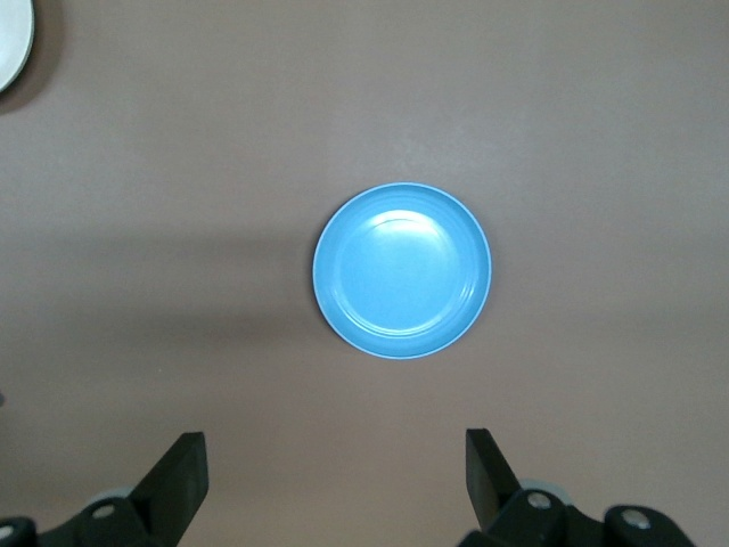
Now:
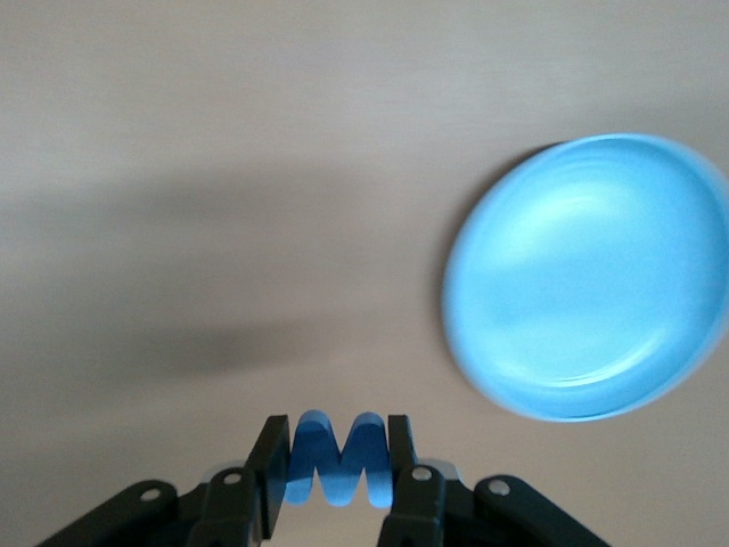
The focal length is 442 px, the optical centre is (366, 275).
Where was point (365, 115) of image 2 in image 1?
[278, 153]
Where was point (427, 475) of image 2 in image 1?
on the gripper
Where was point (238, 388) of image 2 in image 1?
[181, 305]
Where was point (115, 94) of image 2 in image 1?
[142, 122]
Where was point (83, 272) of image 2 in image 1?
[103, 218]
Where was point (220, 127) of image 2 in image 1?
[196, 148]
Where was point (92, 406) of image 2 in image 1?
[90, 302]
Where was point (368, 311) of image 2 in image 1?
[267, 269]
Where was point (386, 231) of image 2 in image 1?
[284, 222]
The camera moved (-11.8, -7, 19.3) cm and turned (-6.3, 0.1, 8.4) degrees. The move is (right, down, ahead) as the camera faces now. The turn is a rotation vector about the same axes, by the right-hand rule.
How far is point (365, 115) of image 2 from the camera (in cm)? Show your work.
Match in image 1: (278, 153)
Lens distortion: small
Without the rotation = (278, 153) rotated by (6.3, -0.1, -8.4) degrees = (253, 114)
Parallax in x = 253 - 365 = -112 px
Pixels from centre = 253 - 366 = -113 px
Depth = (focal length · move right - pixels from centre · move ahead) / parallax = (442 · (-11.8) - (-113) · 19.3) / (-112) = (-5215.6 - (-2180.9)) / (-112) = -3034.7 / (-112) = 27.1 cm
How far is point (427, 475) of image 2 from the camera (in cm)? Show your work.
Match in image 1: it moves with the camera, so can't triangulate
Estimated depth ≈ 11.5 cm
